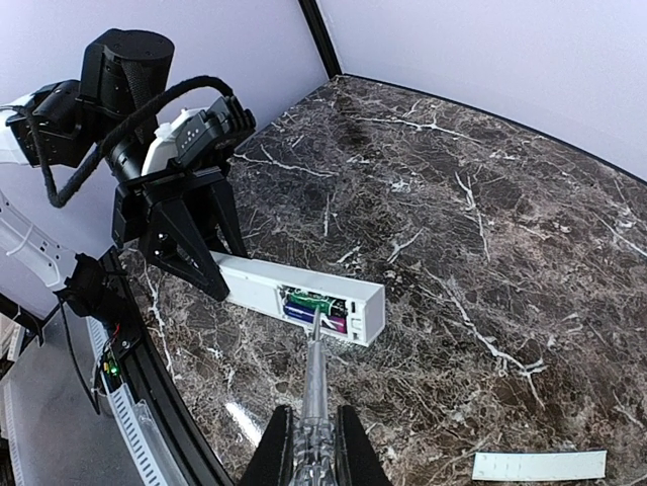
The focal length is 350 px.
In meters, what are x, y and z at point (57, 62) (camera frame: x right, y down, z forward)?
(-0.480, -0.339, 0.463)

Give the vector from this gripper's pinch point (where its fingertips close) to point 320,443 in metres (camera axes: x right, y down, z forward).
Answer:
(0.001, -0.005, -0.022)

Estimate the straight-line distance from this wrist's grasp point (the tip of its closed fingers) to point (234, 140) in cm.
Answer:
17.0

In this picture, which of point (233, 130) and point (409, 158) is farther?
point (409, 158)

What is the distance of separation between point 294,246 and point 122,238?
1.050 feet

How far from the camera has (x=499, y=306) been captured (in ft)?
1.212

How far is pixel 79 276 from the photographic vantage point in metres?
0.470

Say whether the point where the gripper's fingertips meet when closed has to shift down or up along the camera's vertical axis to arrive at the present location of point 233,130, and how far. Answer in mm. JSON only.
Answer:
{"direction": "up", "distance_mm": 117}

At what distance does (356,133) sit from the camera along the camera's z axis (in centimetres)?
65.1

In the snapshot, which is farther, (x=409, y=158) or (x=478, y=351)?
(x=409, y=158)

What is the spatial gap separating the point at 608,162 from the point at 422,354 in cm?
45.2

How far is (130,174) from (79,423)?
506mm

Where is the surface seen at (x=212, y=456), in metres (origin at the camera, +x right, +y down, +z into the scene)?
(-0.128, 0.270, 0.372)

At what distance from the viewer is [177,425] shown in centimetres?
41.2

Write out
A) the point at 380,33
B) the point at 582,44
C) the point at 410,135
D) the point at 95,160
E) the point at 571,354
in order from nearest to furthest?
the point at 95,160, the point at 571,354, the point at 582,44, the point at 410,135, the point at 380,33

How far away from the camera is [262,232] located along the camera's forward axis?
575mm

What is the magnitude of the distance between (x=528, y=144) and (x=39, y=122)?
66.0cm

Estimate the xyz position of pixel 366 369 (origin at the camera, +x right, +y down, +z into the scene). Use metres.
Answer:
(0.062, 0.146, 0.385)

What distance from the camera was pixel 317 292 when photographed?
0.623 feet

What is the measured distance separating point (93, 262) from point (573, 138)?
85.1 cm

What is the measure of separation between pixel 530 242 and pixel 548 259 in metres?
0.035

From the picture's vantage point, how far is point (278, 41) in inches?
29.50

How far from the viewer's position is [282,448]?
7.0 cm

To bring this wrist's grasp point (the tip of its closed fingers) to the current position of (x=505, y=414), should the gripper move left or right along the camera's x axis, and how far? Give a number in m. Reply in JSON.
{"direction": "right", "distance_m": 0.203}

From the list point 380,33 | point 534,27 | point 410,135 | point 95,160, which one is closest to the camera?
point 95,160

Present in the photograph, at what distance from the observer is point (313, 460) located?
0.066 metres

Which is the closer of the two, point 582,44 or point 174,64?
point 582,44
